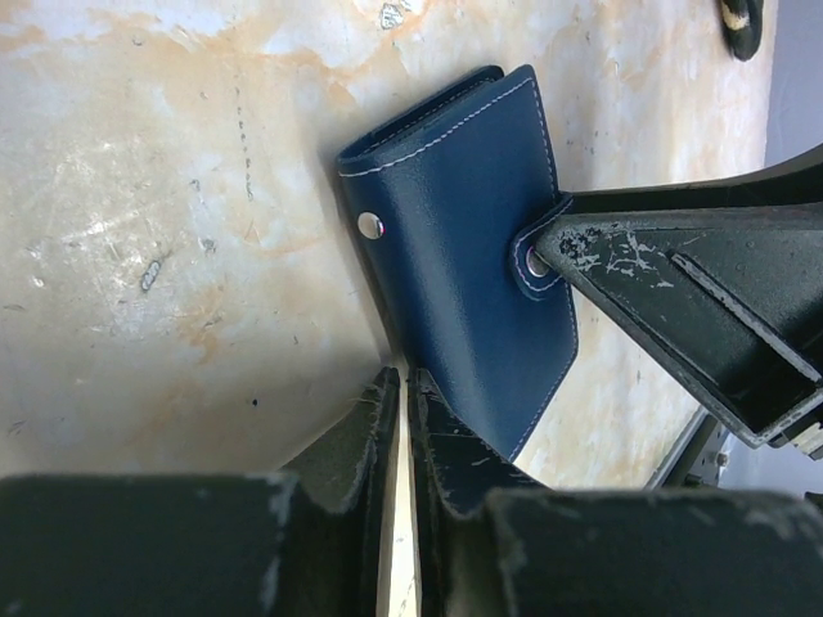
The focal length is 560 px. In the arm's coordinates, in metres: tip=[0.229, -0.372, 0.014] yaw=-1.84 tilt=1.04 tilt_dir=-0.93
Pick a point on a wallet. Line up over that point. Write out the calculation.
Wallet: pixel (449, 176)
Spot straight below the gripper: (384, 376)
Gap right in the picture ≈ 0.003 m
Gap up in the picture ≈ 0.053 m
Picture right, in the arm's axes = (cos(yaw), sin(yaw)) = (cos(-1.84), sin(-1.84)) = (-0.266, -0.964)
Picture up, in the arm's axes = (-sin(yaw), cos(yaw)) = (0.964, -0.266)
Move = gap right × picture right + gap up × picture up = 0.003 × (-0.266, -0.964) + 0.053 × (0.964, -0.266) = (0.050, -0.017) m
Goal = tip + move = (0.229, -0.372) + (0.050, -0.017) = (0.279, -0.389) m
Distance to move = √(0.050² + (-0.017)²) = 0.053 m
Lined up before moving (within 0.02 m)? 0.053 ≥ 0.02, so no
